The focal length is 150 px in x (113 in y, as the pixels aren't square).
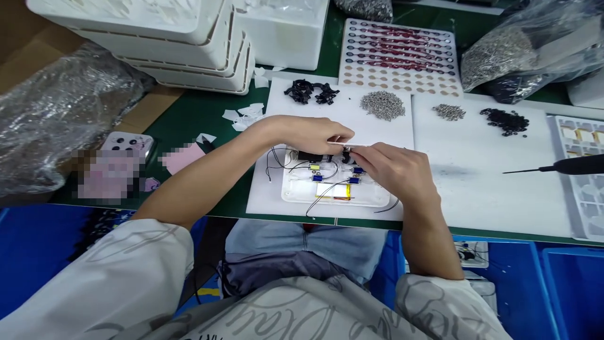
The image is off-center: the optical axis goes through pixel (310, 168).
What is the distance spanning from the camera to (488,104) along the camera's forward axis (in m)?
0.342

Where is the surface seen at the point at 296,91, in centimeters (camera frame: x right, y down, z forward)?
(-2.8, -21.1, 30.6)

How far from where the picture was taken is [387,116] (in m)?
0.315

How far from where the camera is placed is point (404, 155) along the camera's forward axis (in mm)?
185

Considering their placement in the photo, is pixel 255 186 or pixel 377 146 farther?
pixel 255 186

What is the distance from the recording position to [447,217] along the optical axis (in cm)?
28.1

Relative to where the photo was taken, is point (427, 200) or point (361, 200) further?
point (361, 200)

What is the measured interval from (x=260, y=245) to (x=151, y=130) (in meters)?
0.405

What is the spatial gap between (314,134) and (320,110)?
0.163 meters

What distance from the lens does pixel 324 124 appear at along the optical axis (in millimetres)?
193

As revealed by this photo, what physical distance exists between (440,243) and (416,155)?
19.5cm

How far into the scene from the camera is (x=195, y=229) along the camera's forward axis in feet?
1.788

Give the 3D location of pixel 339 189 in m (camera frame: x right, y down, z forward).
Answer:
(0.052, 0.049, 0.261)

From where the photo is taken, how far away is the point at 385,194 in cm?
26.4

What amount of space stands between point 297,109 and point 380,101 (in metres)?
0.180

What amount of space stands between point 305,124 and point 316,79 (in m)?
0.256

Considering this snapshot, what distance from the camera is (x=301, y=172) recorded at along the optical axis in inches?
10.68

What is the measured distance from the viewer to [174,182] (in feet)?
0.603

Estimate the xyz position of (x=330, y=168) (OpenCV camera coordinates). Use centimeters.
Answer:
(3.8, 0.1, 27.5)

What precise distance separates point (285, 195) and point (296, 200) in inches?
0.94
